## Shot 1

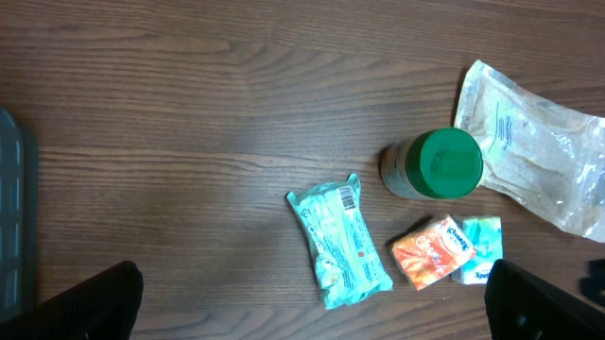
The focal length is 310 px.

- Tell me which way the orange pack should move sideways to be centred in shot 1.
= left
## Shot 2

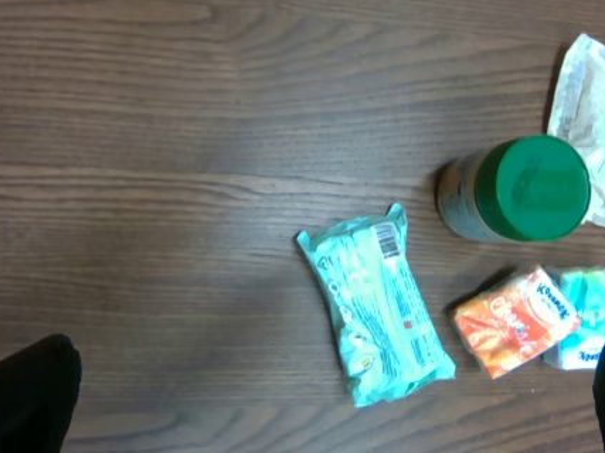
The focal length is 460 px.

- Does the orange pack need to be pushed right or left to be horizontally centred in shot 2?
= left
